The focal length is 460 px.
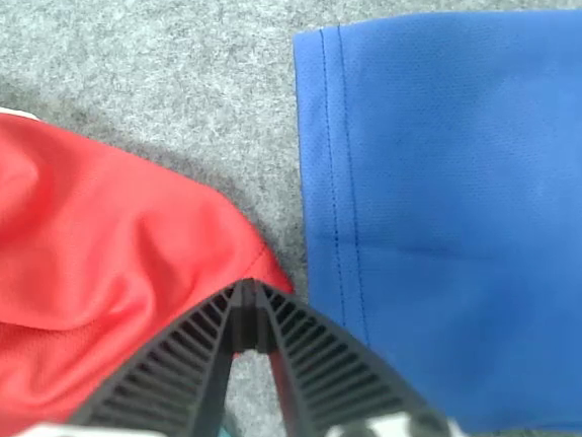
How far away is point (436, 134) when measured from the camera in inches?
6.49

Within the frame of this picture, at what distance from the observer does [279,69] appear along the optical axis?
190 millimetres

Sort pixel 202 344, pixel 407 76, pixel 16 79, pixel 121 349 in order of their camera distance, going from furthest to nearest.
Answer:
pixel 16 79, pixel 407 76, pixel 121 349, pixel 202 344

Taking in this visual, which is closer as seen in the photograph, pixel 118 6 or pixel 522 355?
pixel 522 355

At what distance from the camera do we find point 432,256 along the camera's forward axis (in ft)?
0.522

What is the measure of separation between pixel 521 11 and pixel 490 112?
0.049 metres

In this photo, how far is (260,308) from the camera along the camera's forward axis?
0.118m

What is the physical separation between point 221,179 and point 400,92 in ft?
0.249

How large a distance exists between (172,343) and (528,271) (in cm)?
11.9

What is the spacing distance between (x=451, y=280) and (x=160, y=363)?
10.3 cm

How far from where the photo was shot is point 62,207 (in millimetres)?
153

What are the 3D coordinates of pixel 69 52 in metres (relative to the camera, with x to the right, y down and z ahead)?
(-0.099, -0.074, 0.202)

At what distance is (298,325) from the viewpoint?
107mm

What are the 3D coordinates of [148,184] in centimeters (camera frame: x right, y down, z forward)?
(-5.0, -1.2, 15.9)

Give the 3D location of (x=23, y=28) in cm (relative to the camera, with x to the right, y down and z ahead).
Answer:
(-12.3, -8.7, 20.7)

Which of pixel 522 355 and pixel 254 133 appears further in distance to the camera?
pixel 254 133

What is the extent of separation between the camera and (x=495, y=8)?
0.607 feet

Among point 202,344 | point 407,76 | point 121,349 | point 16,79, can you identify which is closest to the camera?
point 202,344

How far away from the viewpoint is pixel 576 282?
15.2cm

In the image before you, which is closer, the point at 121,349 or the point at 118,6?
the point at 121,349

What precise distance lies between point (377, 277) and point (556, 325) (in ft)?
0.190

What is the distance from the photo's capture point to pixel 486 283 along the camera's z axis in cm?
15.5

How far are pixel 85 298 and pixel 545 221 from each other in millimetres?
154
